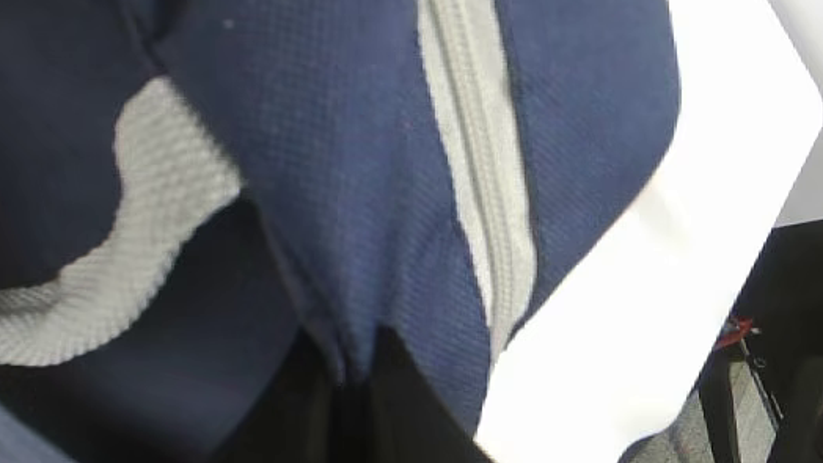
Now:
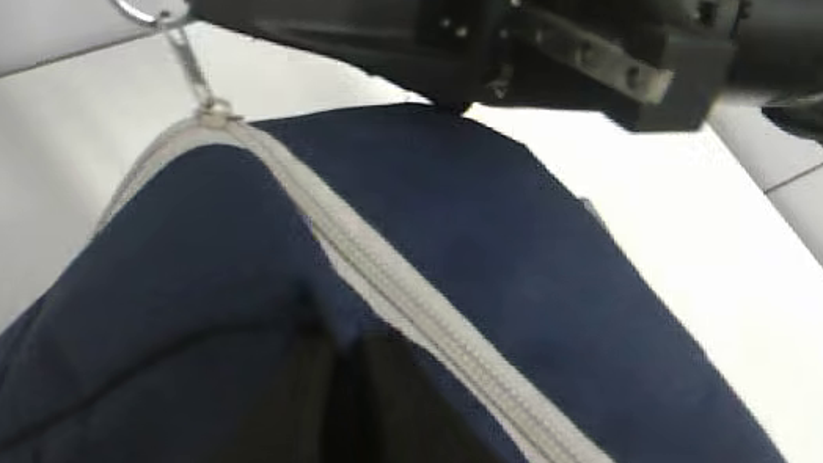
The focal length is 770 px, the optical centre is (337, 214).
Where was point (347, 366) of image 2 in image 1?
on the gripper
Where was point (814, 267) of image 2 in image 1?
out of view
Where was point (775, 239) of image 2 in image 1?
out of view
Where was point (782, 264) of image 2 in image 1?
out of view
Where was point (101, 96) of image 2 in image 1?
out of view
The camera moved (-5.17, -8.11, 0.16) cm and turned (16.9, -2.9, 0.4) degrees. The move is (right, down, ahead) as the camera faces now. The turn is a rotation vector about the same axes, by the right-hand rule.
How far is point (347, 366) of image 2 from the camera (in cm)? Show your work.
Same point in image 1: it moves with the camera, so can't triangulate
Depth ≈ 10.5 cm
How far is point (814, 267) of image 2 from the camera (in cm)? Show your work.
Same point in image 1: out of view, so can't triangulate
Depth ≈ 67.2 cm
